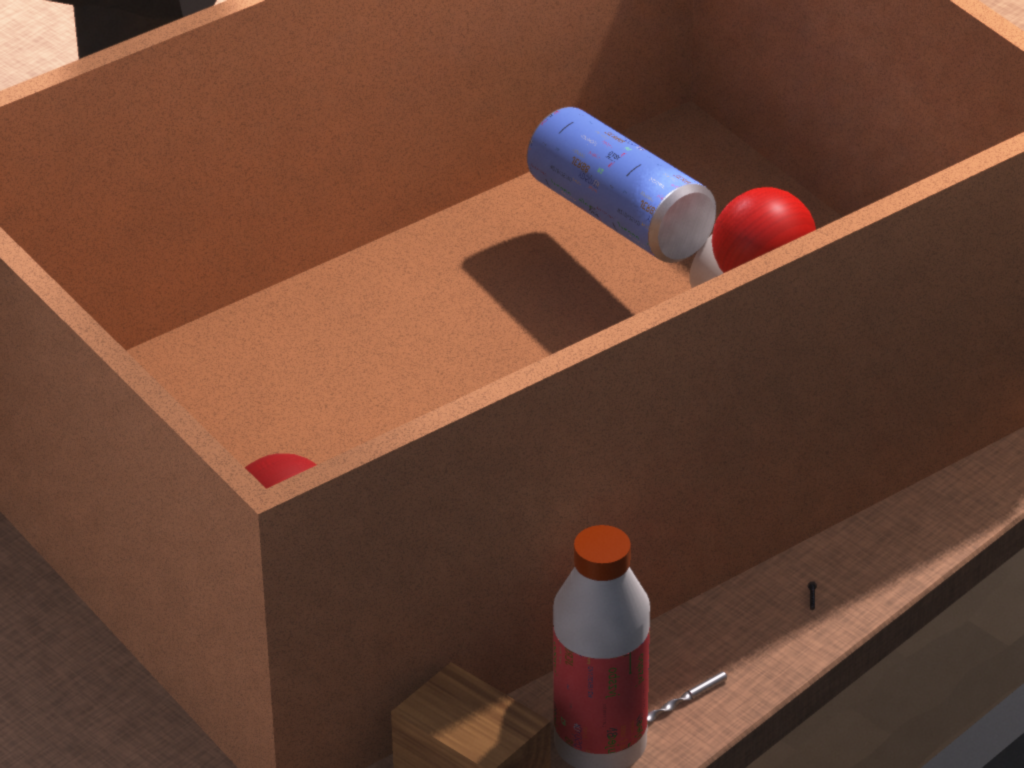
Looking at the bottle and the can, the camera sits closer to the bottle.
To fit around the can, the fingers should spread 0.05 m.
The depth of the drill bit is 2.11 m.
